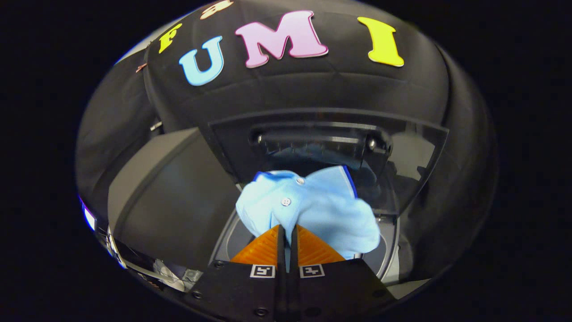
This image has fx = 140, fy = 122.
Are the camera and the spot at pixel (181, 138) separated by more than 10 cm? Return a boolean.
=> True
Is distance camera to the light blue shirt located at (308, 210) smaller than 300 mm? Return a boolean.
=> True
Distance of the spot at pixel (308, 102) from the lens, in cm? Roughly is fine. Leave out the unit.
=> 58
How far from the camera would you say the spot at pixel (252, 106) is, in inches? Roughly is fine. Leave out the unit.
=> 26
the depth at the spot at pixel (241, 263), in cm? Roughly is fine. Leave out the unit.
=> 7
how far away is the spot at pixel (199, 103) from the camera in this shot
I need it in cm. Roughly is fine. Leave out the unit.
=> 68
